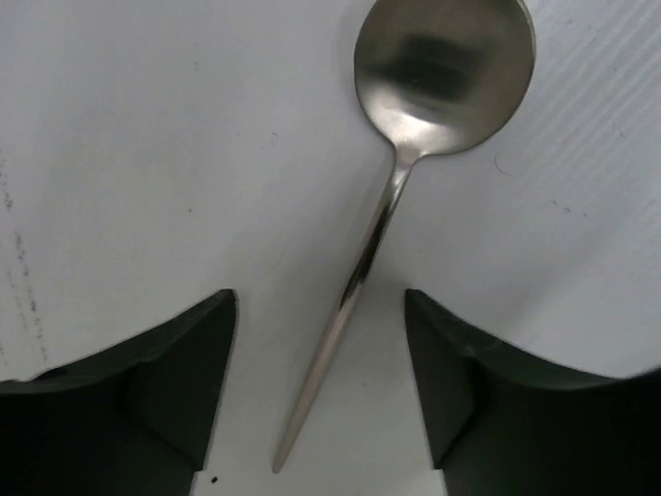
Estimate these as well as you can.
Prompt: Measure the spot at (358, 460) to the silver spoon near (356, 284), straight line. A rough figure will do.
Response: Approximately 88 millimetres

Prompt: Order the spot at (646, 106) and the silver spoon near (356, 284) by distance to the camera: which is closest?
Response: The spot at (646, 106)

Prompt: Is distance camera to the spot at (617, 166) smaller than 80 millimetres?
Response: Nope

